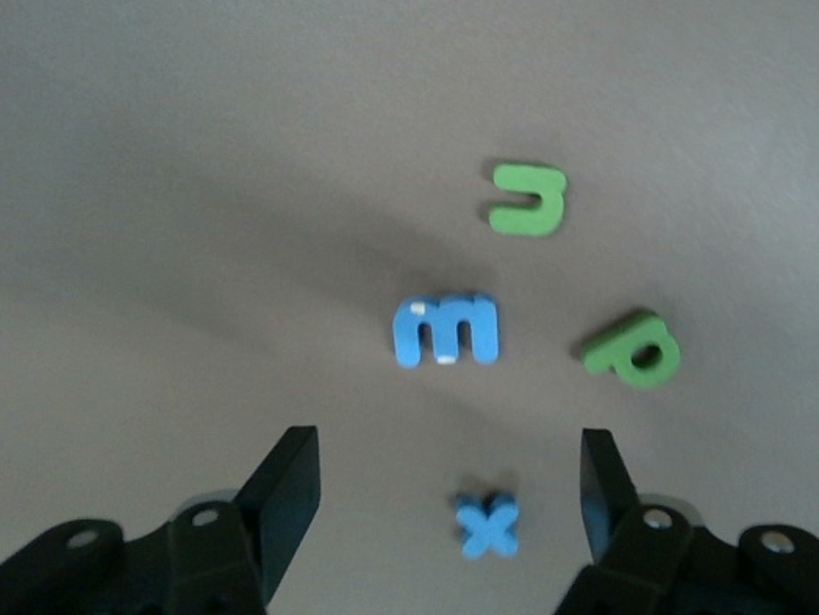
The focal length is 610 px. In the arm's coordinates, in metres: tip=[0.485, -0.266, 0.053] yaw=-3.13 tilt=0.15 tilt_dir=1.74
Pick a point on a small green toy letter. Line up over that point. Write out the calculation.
Small green toy letter: pixel (640, 348)
Spot straight below the gripper: (454, 372)
Offset right in the picture ≈ 0.069 m
Offset up in the picture ≈ 0.009 m
Picture right, in the arm's axes = (cos(yaw), sin(yaw)) = (cos(-3.13), sin(-3.13)) = (-1.000, -0.012)
Picture up, in the arm's axes = (-sin(yaw), cos(yaw)) = (0.012, -1.000)
Move = offset right * picture right + offset up * picture up = 0.069 * (-1.000, -0.012) + 0.009 * (0.012, -1.000) = (-0.069, -0.010) m
Target = tip + move = (0.485, -0.266) + (-0.069, -0.010) = (0.416, -0.276) m
Length of the move = sqrt((-0.069)^2 + (-0.010)^2) = 0.070 m
Already lined up (within 0.02 m)? 0.070 >= 0.02, so no
